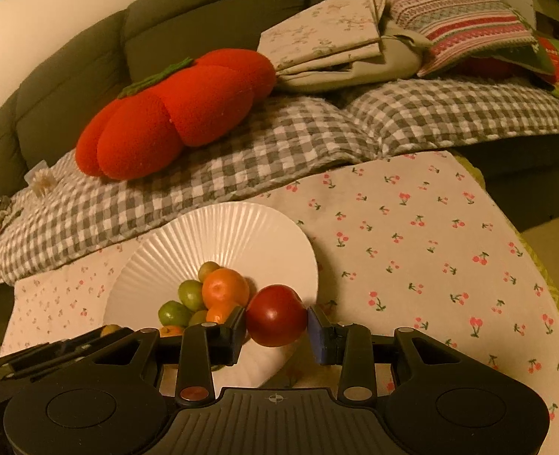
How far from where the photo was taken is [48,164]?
2.526 feet

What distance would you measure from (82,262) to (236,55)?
0.409m

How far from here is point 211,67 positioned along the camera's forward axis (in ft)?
1.098

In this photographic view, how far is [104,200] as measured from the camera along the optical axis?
0.371m

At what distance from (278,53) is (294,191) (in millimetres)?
356

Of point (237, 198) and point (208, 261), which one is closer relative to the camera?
point (208, 261)

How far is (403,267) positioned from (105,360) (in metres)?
0.235

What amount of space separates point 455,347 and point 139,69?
973mm

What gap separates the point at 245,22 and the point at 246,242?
688mm

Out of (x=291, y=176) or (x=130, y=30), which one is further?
(x=130, y=30)

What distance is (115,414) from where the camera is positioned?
0.135 ft

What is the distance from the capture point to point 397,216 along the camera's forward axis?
0.894 feet

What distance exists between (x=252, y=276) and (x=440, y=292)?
0.556 ft

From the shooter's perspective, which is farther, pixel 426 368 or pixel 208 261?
pixel 208 261

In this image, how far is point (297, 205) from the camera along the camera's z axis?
0.313 metres

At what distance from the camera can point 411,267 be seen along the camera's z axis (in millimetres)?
229

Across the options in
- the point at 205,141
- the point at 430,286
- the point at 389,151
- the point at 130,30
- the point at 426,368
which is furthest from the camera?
the point at 130,30

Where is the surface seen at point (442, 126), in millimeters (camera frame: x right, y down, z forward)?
(231, -147, 328)

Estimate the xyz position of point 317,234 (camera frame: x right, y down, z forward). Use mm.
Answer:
(40, 7, 288)

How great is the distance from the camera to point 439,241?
236 millimetres

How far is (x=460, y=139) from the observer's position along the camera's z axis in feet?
1.079

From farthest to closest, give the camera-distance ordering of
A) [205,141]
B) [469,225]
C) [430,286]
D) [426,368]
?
1. [205,141]
2. [469,225]
3. [430,286]
4. [426,368]

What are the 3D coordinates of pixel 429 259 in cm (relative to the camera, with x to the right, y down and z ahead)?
(13.8, 2.7, 22.8)
